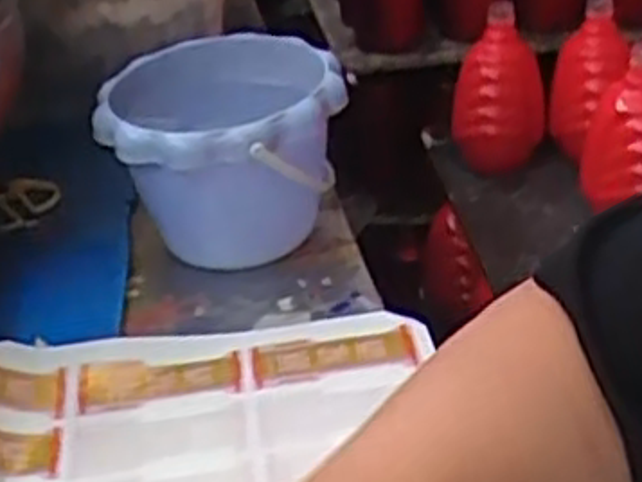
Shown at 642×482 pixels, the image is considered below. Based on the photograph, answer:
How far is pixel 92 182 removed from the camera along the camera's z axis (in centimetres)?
83.6

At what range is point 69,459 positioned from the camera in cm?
56.9

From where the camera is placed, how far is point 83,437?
0.585 m

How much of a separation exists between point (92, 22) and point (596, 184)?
46.2 cm

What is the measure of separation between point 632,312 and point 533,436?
0.055 m

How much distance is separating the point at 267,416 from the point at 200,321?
101 millimetres

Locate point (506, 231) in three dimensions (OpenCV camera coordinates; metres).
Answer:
(0.182, -0.010, 1.091)

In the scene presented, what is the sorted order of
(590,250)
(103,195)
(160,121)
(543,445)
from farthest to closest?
1. (103,195)
2. (160,121)
3. (590,250)
4. (543,445)

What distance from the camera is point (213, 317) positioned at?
0.671 m

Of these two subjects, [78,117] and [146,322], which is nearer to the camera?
[146,322]

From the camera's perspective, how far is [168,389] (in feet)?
2.020

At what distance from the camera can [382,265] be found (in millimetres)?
1500

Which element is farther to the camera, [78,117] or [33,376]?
[78,117]

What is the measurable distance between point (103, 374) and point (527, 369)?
1.100ft

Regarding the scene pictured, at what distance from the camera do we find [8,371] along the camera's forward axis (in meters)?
0.608

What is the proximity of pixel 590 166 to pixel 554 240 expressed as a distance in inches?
4.02

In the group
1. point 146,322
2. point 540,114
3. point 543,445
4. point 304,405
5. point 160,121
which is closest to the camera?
point 543,445

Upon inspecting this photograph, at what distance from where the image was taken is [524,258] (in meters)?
1.044

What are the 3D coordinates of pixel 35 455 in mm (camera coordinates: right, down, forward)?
(-151, 114, 571)

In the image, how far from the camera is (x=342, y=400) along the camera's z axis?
0.593 metres

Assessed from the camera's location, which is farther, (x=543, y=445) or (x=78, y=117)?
(x=78, y=117)

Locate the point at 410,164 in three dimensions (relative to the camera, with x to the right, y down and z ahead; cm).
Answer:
(10.8, -9.2, 133.5)

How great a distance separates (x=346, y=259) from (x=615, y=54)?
537mm
